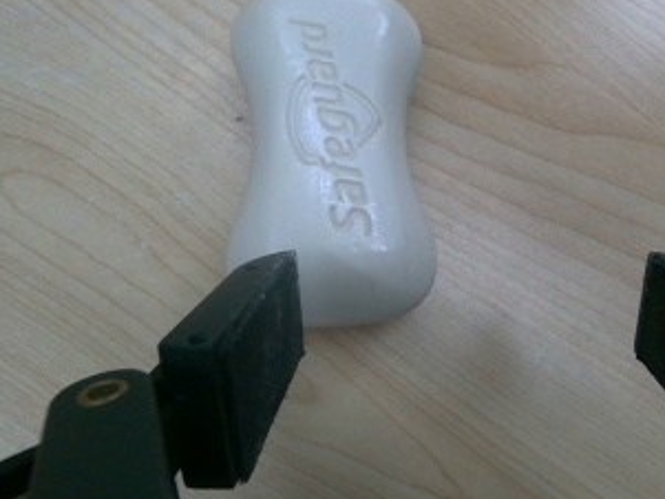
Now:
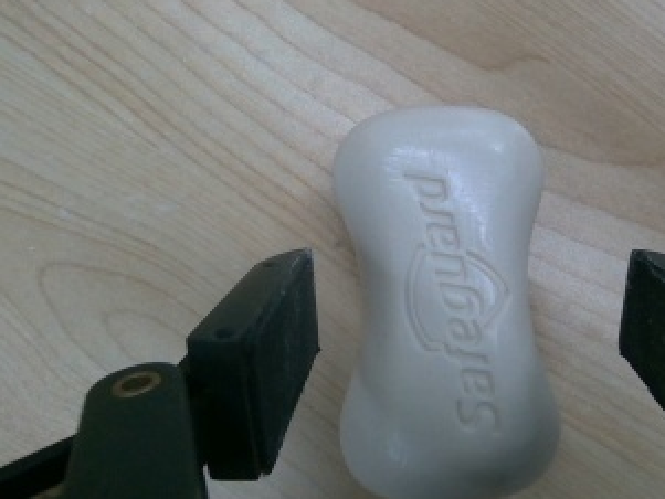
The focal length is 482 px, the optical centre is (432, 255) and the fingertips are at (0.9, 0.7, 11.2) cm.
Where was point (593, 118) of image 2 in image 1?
[475, 27]
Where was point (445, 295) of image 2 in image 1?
[322, 118]
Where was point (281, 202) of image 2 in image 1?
[186, 80]
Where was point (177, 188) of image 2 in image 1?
[84, 64]
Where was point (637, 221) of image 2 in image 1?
[515, 113]
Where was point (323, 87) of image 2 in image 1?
out of view
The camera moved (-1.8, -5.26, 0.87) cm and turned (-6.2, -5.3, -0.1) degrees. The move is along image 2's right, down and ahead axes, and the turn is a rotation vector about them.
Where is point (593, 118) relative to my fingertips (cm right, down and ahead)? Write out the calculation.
Same point in image 1: (475, 27)
Lens distortion: small
Corrected for the turn = (475, 27) rotated by (6.2, 5.3, 0.1) degrees = (525, -44)
Parallax in y = -44 - 118 = -162 px
Pixels from centre = -44 - 255 = -299 px
Depth = (focal length * move down - pixels from centre * move ahead) / parallax = (482 * (-5.26) - (-299) * 0.87) / (-162) = (-2535.32 - (-260.13)) / (-162) = -2275.19 / (-162) = 14.0 cm
Right of the camera = (x - centre x) * depth / focal length = (593 - 432) * 14.0 / 482 = 4.7 cm
Down from the camera = (y - centre y) * depth / focal length = (118 - 255) * 14.0 / 482 = -4.0 cm
Offset = (right, down, depth) - fingertips = (4.7, -4.0, 14.0) - (0.9, 0.7, 11.2) = (3.8, -4.7, 2.8) cm
Is that point where the fingertips would close? no
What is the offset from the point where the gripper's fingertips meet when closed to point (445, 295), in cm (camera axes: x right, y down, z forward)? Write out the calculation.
Same point in image 1: (322, 118)
Lens distortion: small
Corrected for the turn = (322, 118) rotated by (6.2, 5.3, 0.1) degrees = (365, 62)
Parallax in y = 62 - 295 = -233 px
Pixels from centre = 62 - 255 = -193 px
Depth = (focal length * move down - pixels from centre * move ahead) / parallax = (482 * (-5.26) - (-193) * 0.87) / (-233) = (-2535.32 - (-167.91)) / (-233) = -2367.41 / (-233) = 10.2 cm
Right of the camera = (x - centre x) * depth / focal length = (445 - 432) * 10.2 / 482 = 0.3 cm
Down from the camera = (y - centre y) * depth / focal length = (295 - 255) * 10.2 / 482 = 0.8 cm
Offset = (right, down, depth) - fingertips = (0.3, 0.8, 10.2) - (0.9, 0.7, 11.2) = (-0.6, 0.1, -1.0) cm
Is that point where the fingertips would close? yes
